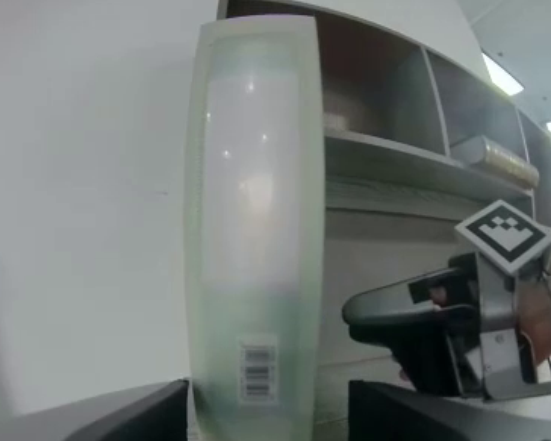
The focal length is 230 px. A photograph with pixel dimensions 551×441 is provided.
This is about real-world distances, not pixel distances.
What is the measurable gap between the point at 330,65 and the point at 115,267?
0.463 m

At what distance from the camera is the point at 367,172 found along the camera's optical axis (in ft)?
1.147

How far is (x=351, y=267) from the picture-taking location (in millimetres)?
381

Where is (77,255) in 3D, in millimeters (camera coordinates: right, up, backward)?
(-316, -41, -294)

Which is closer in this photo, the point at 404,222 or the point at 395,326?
the point at 395,326

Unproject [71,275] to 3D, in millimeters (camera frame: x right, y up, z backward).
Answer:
(-331, -72, -288)

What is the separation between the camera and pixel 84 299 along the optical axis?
28.6cm

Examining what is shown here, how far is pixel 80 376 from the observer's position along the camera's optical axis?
0.261 meters

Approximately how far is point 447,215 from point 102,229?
0.641m

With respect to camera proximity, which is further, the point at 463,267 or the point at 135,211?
the point at 135,211

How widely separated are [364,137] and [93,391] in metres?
0.575

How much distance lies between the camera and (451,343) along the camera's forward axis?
13.0cm

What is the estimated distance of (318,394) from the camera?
332 mm

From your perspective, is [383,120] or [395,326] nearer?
[395,326]

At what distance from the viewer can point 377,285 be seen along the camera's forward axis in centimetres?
38.9

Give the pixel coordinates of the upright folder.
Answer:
(258,238)

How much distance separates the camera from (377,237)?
395 millimetres

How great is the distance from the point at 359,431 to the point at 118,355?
392mm
